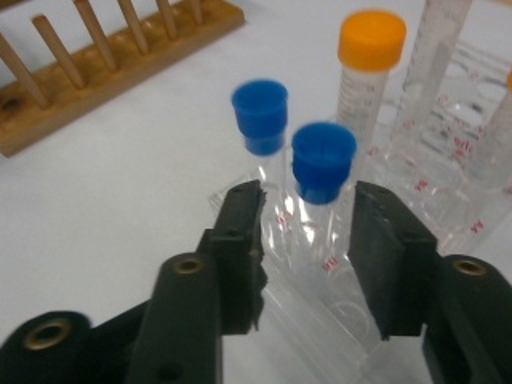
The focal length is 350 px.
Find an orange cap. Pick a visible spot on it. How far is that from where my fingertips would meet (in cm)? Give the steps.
Where the fingertips would meet: pixel (300, 212), depth ≈ 11.2 cm
Orange cap: pixel (373, 28), depth ≈ 10.8 cm
Ahead = object depth − fingertip depth = 10.8 − 11.2 = -0.4 cm
Right of the fingertips ≈ 2.2 cm
Down from the fingertips ≈ -5.8 cm
Straight-line distance = √(ahead² + right² + down²) = √((-0.4)² + 2.2² + (-5.8)²) = 6.2 cm
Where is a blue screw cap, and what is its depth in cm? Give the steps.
Location: (324, 141)
Edges: (324, 124), (324, 204)
Size in the image = 204 − 124 = 80 px
True size ≈ 2.0 cm
Distance from the camera = focal length × true size ÷ size in the image = 350 × 2.0 ÷ 80 = 8.8 cm
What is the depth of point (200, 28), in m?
0.317
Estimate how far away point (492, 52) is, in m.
0.290
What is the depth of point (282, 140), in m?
0.108
